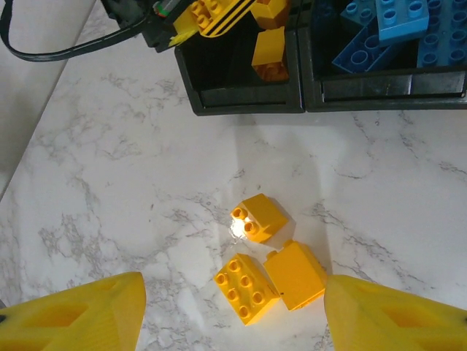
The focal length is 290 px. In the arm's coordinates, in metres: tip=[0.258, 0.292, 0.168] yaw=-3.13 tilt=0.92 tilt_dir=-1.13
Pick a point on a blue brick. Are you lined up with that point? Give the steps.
Blue brick: pixel (403, 18)
Going straight down, the gripper lands at: (332, 292)
Error right in the picture ≈ 0.080 m
Error up in the picture ≈ 0.174 m
Picture right, in the arm's axes = (cos(yaw), sin(yaw)) = (cos(-3.13), sin(-3.13)) = (-1.000, -0.012)
Picture up, in the arm's axes = (-sin(yaw), cos(yaw)) = (0.012, -1.000)
Move = error right · picture right + error up · picture up = 0.080 · (-1.000, -0.012) + 0.174 · (0.012, -1.000) = (-0.078, -0.175) m
Goal = tip + move = (0.258, 0.292) + (-0.078, -0.175) = (0.180, 0.117) m
Distance to move = √((-0.078)² + (-0.175)²) = 0.192 m
Lined up (within 0.02 m)? 0.192 ≥ 0.02, so no
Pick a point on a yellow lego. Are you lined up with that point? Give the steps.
Yellow lego: pixel (250, 295)
Going straight down, the gripper lands at: (332, 292)
Error right in the picture ≈ -0.059 m
Error up in the picture ≈ -0.002 m
Picture right, in the arm's axes = (cos(yaw), sin(yaw)) = (cos(-3.13), sin(-3.13)) = (-1.000, -0.012)
Picture up, in the arm's axes = (-sin(yaw), cos(yaw)) = (0.012, -1.000)
Move = error right · picture right + error up · picture up = -0.059 · (-1.000, -0.012) + (-0.002) · (0.012, -1.000) = (0.059, 0.003) m
Goal = tip + move = (0.258, 0.292) + (0.059, 0.003) = (0.317, 0.295) m
Distance to move = √(0.059² + 0.003²) = 0.059 m
Lined up (within 0.02 m)? 0.059 ≥ 0.02, so no
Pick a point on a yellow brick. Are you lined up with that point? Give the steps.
Yellow brick: pixel (258, 217)
Going straight down, the gripper lands at: (332, 292)
Error right in the picture ≈ -0.046 m
Error up in the picture ≈ 0.058 m
Picture right, in the arm's axes = (cos(yaw), sin(yaw)) = (cos(-3.13), sin(-3.13)) = (-1.000, -0.012)
Picture up, in the arm's axes = (-sin(yaw), cos(yaw)) = (0.012, -1.000)
Move = error right · picture right + error up · picture up = -0.046 · (-1.000, -0.012) + 0.058 · (0.012, -1.000) = (0.047, -0.057) m
Goal = tip + move = (0.258, 0.292) + (0.047, -0.057) = (0.305, 0.235) m
Distance to move = √(0.047² + (-0.057)²) = 0.074 m
Lined up (within 0.02 m)? 0.074 ≥ 0.02, so no
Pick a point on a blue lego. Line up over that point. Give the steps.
Blue lego: pixel (443, 47)
Going straight down, the gripper lands at: (332, 292)
Error right in the picture ≈ 0.100 m
Error up in the picture ≈ 0.151 m
Picture right, in the arm's axes = (cos(yaw), sin(yaw)) = (cos(-3.13), sin(-3.13)) = (-1.000, -0.012)
Picture up, in the arm's axes = (-sin(yaw), cos(yaw)) = (0.012, -1.000)
Move = error right · picture right + error up · picture up = 0.100 · (-1.000, -0.012) + 0.151 · (0.012, -1.000) = (-0.098, -0.152) m
Goal = tip + move = (0.258, 0.292) + (-0.098, -0.152) = (0.160, 0.140) m
Distance to move = √((-0.098)² + (-0.152)²) = 0.181 m
Lined up already (within 0.02 m)? 0.181 ≥ 0.02, so no
